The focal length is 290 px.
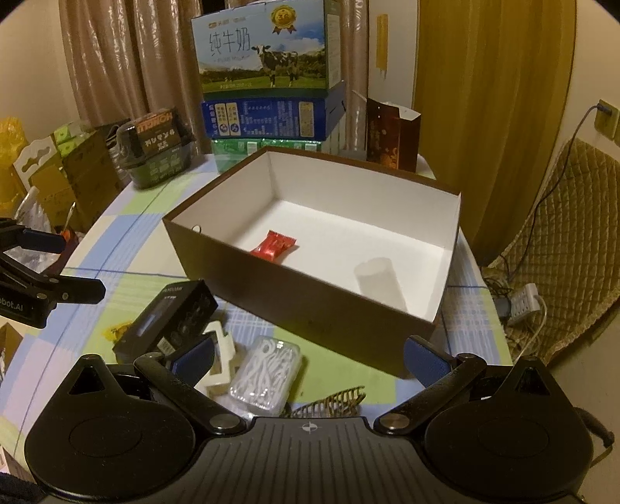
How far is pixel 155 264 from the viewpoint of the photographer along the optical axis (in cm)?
46.1

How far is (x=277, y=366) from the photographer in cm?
30.0

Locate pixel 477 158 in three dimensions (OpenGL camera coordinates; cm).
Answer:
(43.7, 28.6, -62.0)

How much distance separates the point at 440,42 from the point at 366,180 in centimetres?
41.0

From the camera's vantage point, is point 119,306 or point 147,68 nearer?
point 119,306

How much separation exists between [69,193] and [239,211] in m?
1.062

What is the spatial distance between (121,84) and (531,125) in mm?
1945

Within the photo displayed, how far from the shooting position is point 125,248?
497mm

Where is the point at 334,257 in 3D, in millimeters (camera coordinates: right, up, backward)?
(41, 18, -449)

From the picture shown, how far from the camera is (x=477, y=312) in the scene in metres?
0.363

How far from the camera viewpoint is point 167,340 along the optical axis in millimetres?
283

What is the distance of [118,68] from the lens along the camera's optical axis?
1114mm

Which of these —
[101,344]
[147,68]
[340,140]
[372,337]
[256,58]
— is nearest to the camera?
[372,337]

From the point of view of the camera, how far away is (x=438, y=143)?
2.063ft

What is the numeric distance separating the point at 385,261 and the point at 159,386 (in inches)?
15.83

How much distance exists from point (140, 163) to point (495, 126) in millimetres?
871

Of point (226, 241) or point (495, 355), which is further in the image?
point (226, 241)

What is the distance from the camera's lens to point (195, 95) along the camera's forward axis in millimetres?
1301

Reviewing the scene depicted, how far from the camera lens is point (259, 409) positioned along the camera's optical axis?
0.883 feet

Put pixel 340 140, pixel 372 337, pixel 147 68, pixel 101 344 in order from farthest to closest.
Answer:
pixel 147 68 → pixel 340 140 → pixel 101 344 → pixel 372 337

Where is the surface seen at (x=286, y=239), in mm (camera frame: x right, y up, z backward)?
(-34, 47, -458)

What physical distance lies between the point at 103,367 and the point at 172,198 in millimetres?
628
